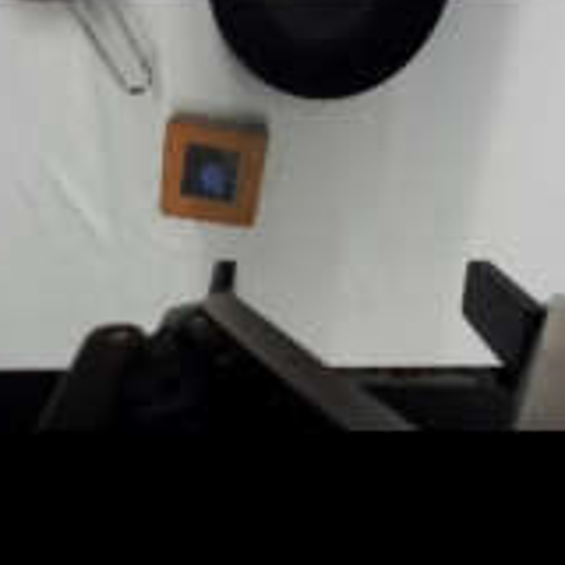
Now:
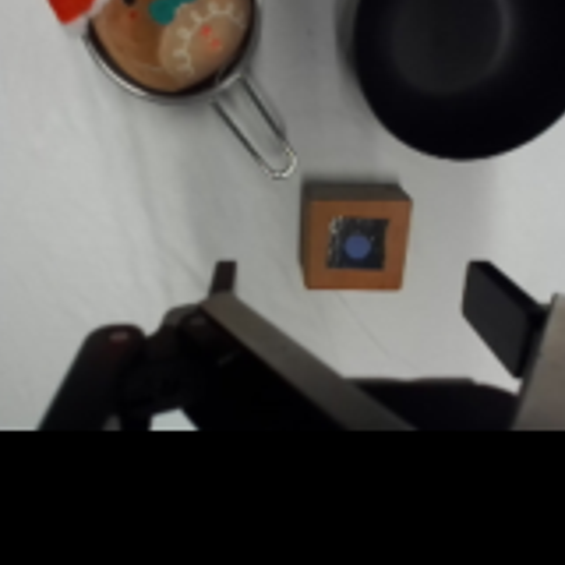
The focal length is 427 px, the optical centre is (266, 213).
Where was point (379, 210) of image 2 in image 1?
[234, 143]
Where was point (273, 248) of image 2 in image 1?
[140, 173]
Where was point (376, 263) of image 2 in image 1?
[229, 195]
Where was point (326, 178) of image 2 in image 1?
[195, 108]
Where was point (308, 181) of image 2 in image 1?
[178, 109]
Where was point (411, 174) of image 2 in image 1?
[277, 116]
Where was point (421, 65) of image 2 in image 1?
[293, 6]
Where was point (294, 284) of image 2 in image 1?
[160, 212]
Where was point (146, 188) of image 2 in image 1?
[12, 92]
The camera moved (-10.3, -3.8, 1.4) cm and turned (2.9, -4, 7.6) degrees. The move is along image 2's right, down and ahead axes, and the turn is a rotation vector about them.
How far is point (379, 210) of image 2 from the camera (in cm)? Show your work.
In image 1: (234, 143)
Lens distortion: small
Without the rotation = (234, 143) rotated by (-2.9, 4, -7.6) degrees = (256, 168)
Parallax in x = 256 - 379 = -123 px
Pixels from centre = 256 - 266 = -10 px
Depth = (focal length * move right - pixels from centre * move ahead) / parallax = (427 * (-10.3) - (-10) * 1.4) / (-123) = (-4398.1 - (-14)) / (-123) = -4384.1 / (-123) = 35.6 cm
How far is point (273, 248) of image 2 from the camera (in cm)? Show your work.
In image 1: (140, 173)
Lens distortion: small
Without the rotation = (140, 173) rotated by (-2.9, 4, -7.6) degrees = (169, 210)
Parallax in x = 169 - 273 = -104 px
Pixels from centre = 169 - 266 = -97 px
Depth = (focal length * move right - pixels from centre * move ahead) / parallax = (427 * (-10.3) - (-97) * 1.4) / (-104) = (-4398.1 - (-135.8)) / (-104) = -4262.3 / (-104) = 41.0 cm
